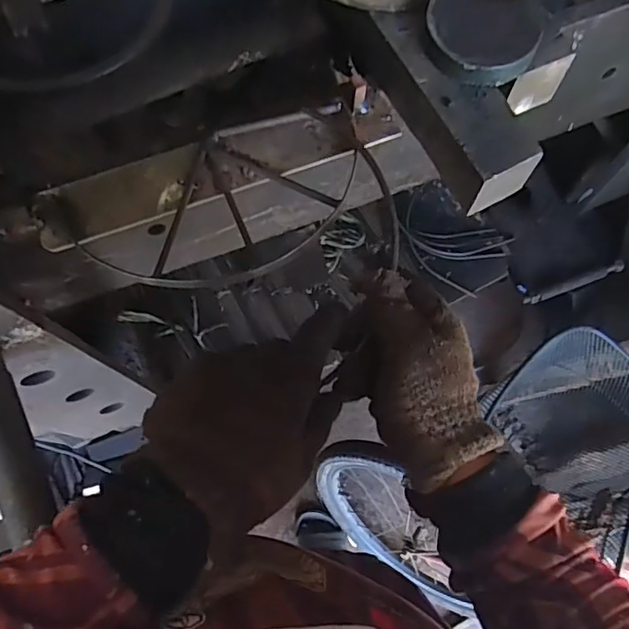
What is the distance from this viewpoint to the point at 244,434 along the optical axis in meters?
0.299

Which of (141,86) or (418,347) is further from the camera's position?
(141,86)

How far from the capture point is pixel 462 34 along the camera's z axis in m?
0.384

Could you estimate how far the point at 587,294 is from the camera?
114.7 cm

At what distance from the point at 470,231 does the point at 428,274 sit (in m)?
0.125

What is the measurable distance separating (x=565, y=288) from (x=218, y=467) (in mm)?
881

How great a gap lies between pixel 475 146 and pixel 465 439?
0.655ft

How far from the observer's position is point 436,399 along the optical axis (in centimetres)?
33.0

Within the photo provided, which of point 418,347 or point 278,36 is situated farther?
point 278,36

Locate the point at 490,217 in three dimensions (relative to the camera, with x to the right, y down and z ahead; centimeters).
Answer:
(33.2, -18.1, 102.9)

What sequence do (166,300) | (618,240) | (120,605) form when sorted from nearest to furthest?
(120,605) → (166,300) → (618,240)

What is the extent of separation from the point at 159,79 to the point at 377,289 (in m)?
0.430

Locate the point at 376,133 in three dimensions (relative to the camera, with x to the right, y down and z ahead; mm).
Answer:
(48, -139, 430)

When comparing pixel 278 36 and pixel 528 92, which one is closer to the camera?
pixel 528 92

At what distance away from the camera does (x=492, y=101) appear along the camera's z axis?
1.298 ft

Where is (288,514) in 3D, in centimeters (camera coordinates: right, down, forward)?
(-6.1, 47.2, 125.2)

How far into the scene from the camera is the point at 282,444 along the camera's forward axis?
307mm

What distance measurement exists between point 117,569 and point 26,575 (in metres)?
0.043

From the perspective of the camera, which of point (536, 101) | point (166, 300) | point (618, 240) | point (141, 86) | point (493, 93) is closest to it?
point (493, 93)

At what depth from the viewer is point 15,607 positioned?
0.246m

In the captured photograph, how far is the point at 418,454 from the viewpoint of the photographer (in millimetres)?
337

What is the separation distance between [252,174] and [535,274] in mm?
744

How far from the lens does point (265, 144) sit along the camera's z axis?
1.398 ft
